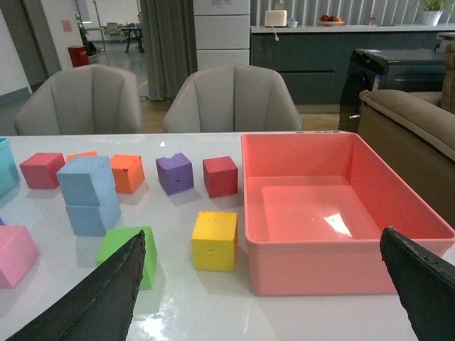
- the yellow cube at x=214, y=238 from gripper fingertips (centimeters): 29.6
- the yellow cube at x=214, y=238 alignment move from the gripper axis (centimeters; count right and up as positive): (-2.7, -20.1)
